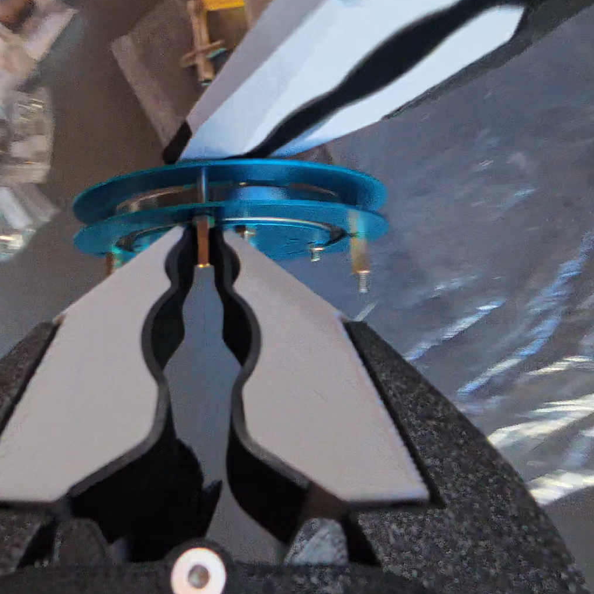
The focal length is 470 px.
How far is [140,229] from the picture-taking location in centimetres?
14.1

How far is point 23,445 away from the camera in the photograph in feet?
0.211

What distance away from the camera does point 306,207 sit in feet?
0.436

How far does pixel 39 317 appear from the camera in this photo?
28.0 cm

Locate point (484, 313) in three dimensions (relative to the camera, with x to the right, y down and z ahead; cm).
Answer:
(7.5, 0.5, 22.1)

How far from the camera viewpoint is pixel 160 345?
0.098 m

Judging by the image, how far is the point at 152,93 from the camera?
0.253m

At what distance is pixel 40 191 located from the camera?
276mm

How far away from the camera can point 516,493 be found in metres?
0.073

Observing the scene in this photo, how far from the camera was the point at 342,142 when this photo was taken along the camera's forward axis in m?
0.231
